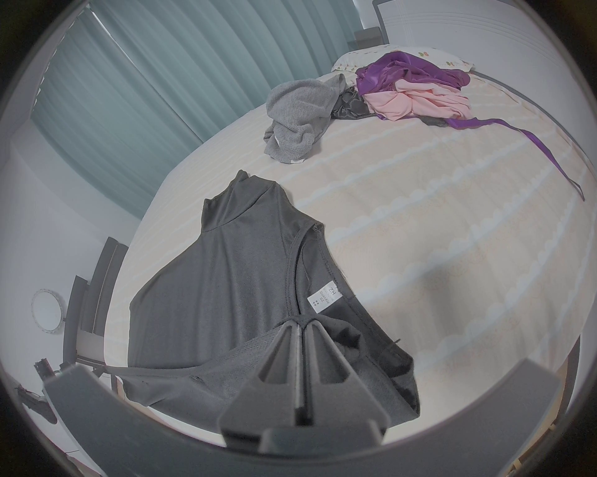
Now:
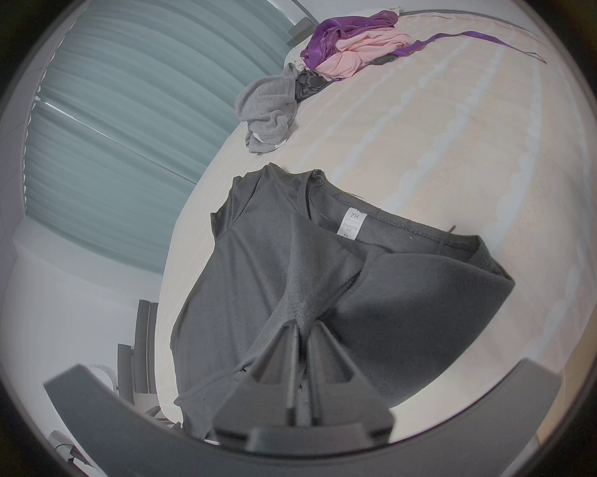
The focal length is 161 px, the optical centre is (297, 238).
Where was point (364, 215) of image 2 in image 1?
[339, 295]
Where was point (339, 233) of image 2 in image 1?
[311, 297]
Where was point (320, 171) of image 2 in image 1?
[321, 226]
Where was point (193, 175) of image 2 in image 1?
[203, 133]
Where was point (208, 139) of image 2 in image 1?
[231, 104]
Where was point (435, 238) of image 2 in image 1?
[383, 341]
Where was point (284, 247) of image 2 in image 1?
[264, 283]
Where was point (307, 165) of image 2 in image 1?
[312, 208]
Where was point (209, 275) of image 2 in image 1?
[186, 262]
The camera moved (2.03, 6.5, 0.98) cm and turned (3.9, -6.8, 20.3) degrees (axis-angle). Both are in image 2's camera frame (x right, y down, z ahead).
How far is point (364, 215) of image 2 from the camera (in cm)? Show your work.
Match in image 1: (339, 295)
Lens distortion: small
With the camera's turn undone = (339, 295) rotated by (-3.9, 6.8, -20.3) degrees = (382, 287)
Parallax in y = 287 - 215 = 72 px
Pixels from centre = 287 - 238 = 49 px
Depth = (focal length * move down - pixels from centre * move ahead) / parallax = (161 * 6.5 - 49 * 0.98) / 72 = (1046.5 - 48.02) / 72 = 998.48 / 72 = 13.9 cm
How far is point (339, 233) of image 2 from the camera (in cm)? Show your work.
Match in image 1: (311, 297)
Lens distortion: small
With the camera's turn undone = (311, 297) rotated by (-3.9, 6.8, -20.3) degrees = (354, 299)
Parallax in y = 299 - 233 = 66 px
Pixels from centre = 299 - 238 = 61 px
Depth = (focal length * move down - pixels from centre * move ahead) / parallax = (161 * 6.5 - 61 * 0.98) / 66 = (1046.5 - 59.78) / 66 = 986.72 / 66 = 15.0 cm
